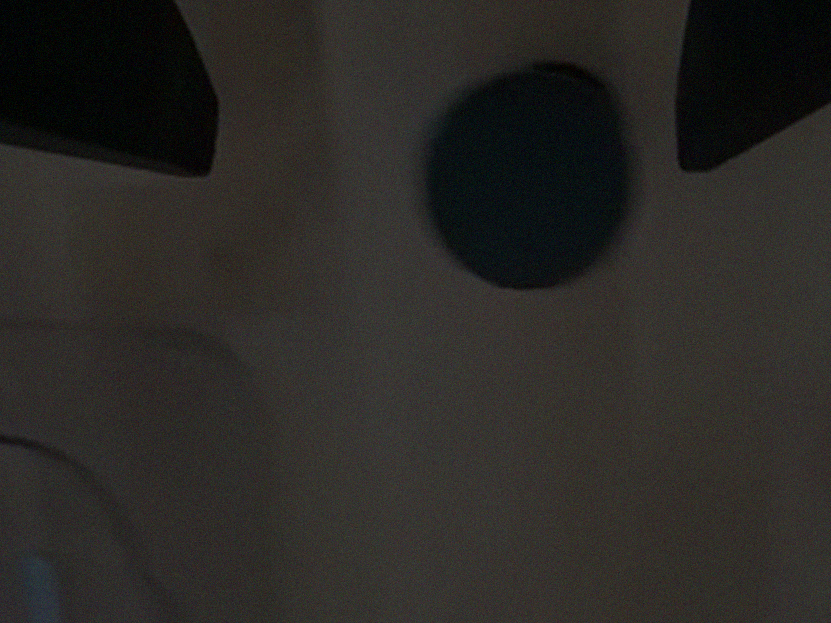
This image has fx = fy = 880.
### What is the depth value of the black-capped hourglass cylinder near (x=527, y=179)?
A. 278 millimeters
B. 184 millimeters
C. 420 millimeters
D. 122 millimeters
B

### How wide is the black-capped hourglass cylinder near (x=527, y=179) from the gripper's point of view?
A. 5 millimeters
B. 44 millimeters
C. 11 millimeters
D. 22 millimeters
B

